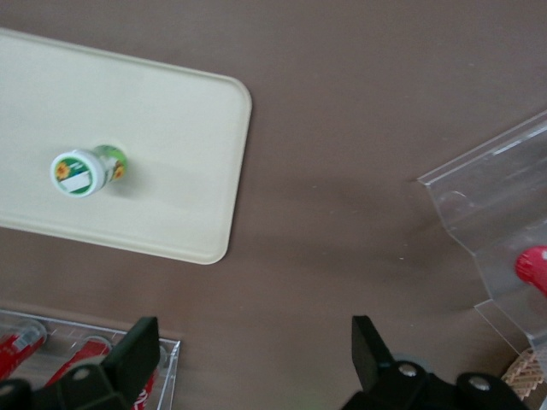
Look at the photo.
### nearer the camera? the spot at (463, 359) or the spot at (517, 119)
The spot at (517, 119).

### nearer the camera? the spot at (87, 385) or the spot at (275, 44)
The spot at (87, 385).

### how far away is the spot at (490, 241) from the camera in this shot
I need it in m.
0.488 meters.

